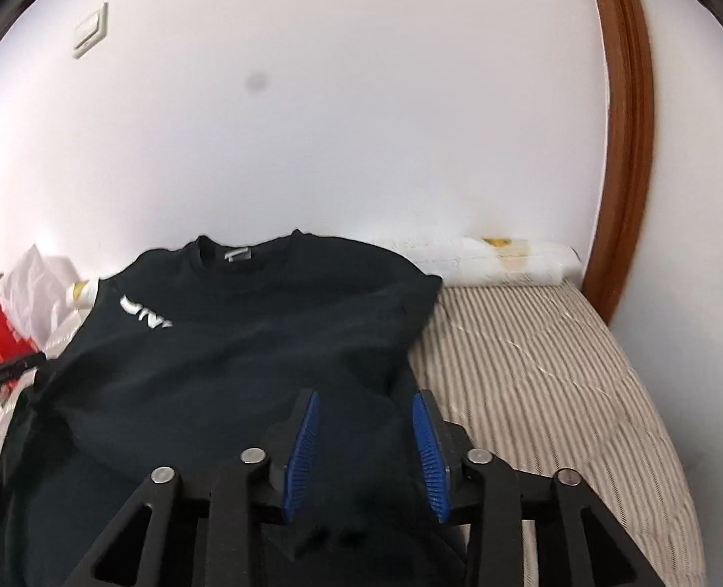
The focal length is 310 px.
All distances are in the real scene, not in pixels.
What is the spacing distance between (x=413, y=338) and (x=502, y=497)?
0.696ft

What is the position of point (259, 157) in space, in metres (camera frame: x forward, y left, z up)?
(0.368, 0.133, 0.180)

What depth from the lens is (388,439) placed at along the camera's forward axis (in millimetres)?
189

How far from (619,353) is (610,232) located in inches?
8.26

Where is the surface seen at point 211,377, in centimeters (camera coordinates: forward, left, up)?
(26.4, 14.3, -7.7)

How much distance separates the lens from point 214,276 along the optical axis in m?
0.372

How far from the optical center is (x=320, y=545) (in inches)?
5.35

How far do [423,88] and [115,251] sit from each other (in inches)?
22.11

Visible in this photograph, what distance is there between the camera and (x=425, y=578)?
0.366ft

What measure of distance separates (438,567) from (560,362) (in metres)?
0.219

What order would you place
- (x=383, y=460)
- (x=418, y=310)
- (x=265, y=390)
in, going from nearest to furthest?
1. (x=383, y=460)
2. (x=265, y=390)
3. (x=418, y=310)

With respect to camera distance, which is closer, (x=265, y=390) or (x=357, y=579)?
(x=357, y=579)

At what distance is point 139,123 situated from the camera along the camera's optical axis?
1.063ft

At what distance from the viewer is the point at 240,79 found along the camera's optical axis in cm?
30.8

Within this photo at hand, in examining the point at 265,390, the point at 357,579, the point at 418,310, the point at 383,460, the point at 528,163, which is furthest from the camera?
the point at 528,163

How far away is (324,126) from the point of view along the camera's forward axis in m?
0.347

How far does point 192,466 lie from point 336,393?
0.132 meters

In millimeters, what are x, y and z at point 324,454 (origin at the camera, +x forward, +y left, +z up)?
(187, 25, -107)

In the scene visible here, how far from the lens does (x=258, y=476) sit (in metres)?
0.068

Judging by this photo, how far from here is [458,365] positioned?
0.870 ft

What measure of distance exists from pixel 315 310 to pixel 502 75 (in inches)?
14.82

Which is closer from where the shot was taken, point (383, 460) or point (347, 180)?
point (383, 460)

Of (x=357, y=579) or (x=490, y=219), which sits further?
(x=490, y=219)
